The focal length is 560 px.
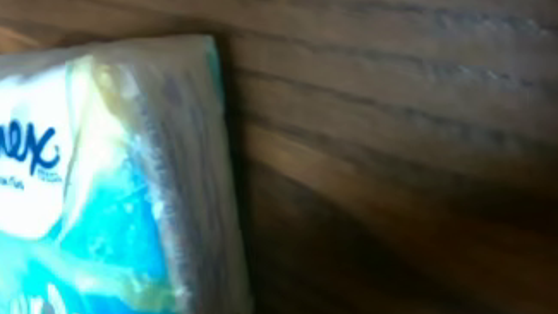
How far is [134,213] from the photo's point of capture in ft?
0.24

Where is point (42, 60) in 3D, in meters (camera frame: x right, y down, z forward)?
(-0.036, -0.015, 0.082)

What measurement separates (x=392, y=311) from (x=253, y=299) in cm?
2.5

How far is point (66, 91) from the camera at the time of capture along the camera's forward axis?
2.85 inches

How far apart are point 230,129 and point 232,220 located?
0.01 metres

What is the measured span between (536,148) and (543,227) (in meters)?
0.01

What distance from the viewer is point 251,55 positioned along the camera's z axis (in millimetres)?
88

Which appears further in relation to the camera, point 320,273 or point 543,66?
point 320,273

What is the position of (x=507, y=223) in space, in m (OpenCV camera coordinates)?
(0.030, 0.009, 0.079)

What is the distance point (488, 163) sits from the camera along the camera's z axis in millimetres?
78

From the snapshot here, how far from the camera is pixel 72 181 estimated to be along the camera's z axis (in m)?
0.07

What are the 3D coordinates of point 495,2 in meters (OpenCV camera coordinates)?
(0.025, -0.018, 0.073)

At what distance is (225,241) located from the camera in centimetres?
8.9

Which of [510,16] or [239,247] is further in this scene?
[239,247]

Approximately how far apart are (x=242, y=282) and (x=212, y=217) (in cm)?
1.8

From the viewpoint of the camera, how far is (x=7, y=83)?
0.08 metres

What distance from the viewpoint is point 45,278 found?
0.08 meters

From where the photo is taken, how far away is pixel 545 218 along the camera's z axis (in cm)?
7.7

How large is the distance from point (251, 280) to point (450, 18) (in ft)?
0.18
